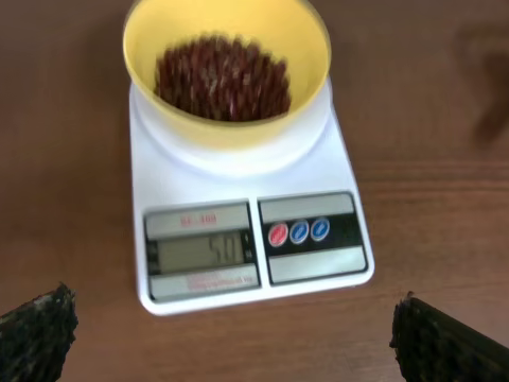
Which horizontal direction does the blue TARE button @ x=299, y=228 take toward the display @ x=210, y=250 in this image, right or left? Left.
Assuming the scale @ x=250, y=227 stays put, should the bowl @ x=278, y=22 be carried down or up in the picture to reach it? Down.
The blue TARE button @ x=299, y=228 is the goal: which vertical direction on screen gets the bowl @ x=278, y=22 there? Down.
